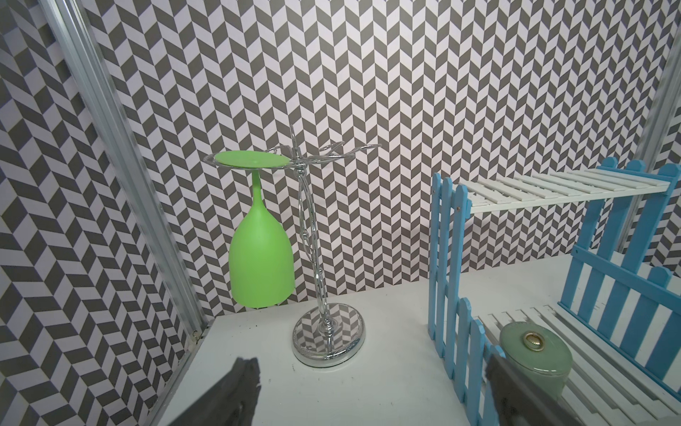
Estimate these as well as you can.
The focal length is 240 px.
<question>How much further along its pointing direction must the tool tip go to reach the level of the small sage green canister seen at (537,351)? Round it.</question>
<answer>about 0.15 m</answer>
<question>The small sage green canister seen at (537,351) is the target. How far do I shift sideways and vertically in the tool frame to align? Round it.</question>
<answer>right 0.23 m and down 0.18 m</answer>
